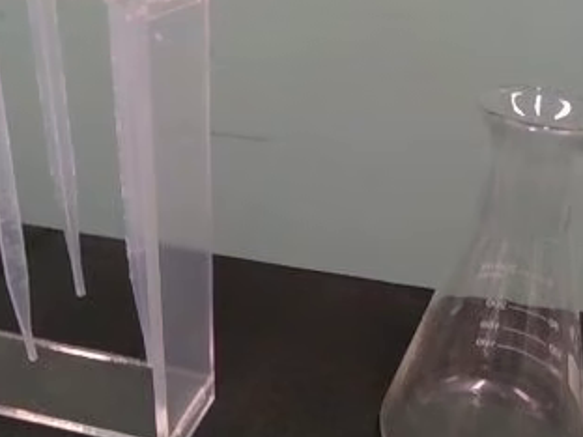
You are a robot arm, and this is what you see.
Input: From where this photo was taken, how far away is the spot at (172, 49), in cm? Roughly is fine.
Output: 24 cm
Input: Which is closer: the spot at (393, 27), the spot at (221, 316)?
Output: The spot at (221, 316)
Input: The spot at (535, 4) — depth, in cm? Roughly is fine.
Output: 56 cm
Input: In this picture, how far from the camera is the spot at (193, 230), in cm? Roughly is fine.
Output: 28 cm
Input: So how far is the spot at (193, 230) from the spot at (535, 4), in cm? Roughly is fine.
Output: 40 cm
